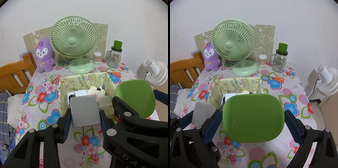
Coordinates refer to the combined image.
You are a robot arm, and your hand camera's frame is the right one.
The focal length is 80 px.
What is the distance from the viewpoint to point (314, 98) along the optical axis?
1.05 m

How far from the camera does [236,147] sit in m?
0.21

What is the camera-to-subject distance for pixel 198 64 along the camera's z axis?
1.790ft

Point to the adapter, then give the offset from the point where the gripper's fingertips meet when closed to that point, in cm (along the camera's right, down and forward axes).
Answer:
(202,112), offset (-9.0, 0.4, -1.6)

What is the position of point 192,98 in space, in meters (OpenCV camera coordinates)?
(-0.360, 0.078, 0.358)

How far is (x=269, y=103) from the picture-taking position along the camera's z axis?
110 millimetres

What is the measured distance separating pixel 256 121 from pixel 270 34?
53.1 cm

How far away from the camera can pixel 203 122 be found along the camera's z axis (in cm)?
10.1

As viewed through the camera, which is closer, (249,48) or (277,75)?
(249,48)

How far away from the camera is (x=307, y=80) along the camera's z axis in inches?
29.07

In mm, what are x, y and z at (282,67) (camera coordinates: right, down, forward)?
(173, -99, 462)

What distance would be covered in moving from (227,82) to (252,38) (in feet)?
0.70

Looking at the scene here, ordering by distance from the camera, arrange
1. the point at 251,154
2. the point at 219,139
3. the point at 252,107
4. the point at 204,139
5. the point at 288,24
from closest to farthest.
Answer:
the point at 204,139
the point at 252,107
the point at 251,154
the point at 219,139
the point at 288,24

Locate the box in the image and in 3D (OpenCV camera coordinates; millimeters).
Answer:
[236, 83], at (-75, -1, 330)

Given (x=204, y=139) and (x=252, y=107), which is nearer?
(x=204, y=139)

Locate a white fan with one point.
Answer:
[329,81]

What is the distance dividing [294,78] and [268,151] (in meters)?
0.43

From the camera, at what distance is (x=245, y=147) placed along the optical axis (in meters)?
0.21

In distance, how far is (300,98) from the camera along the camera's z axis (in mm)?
359

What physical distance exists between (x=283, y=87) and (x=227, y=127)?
1.233ft
